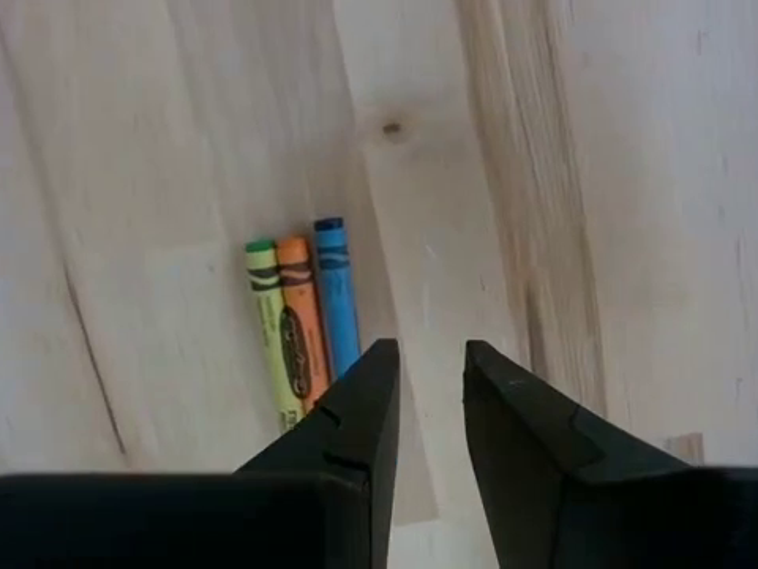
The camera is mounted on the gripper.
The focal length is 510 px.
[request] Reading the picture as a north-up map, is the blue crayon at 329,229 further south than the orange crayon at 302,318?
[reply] no
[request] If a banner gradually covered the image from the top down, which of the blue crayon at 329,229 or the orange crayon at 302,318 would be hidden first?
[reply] the blue crayon
